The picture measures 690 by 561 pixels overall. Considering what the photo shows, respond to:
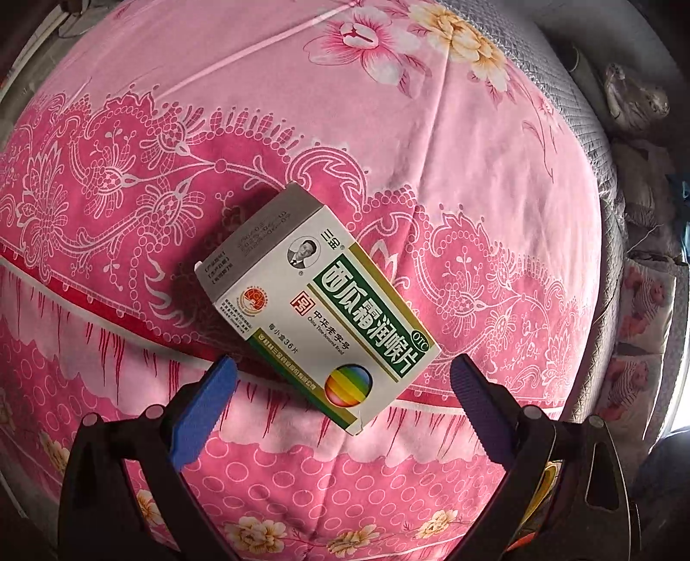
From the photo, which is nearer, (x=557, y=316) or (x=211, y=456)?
(x=211, y=456)

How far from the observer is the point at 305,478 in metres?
0.132

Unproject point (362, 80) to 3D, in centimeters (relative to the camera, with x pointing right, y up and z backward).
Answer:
(1.1, 13.0, -13.7)

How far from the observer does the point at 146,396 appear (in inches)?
4.12

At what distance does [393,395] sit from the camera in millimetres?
123

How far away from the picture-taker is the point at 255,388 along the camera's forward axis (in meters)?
0.126

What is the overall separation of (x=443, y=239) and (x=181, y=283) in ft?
0.495

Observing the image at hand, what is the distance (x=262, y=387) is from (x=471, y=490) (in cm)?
22.9

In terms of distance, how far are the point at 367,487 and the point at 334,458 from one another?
43 millimetres

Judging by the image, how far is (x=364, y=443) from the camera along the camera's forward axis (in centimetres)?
14.6

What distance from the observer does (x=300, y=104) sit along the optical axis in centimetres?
12.6

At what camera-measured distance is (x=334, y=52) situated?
0.130 metres

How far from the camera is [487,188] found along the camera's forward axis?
17.1 centimetres

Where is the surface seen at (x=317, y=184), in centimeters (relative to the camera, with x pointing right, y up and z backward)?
(-1.5, 5.0, -13.1)

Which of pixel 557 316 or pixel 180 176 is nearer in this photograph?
pixel 180 176

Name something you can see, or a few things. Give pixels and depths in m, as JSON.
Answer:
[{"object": "pink flowered bedspread", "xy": [388, 129], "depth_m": 0.143}]

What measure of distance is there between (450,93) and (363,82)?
3.02 inches

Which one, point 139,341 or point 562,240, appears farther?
point 562,240
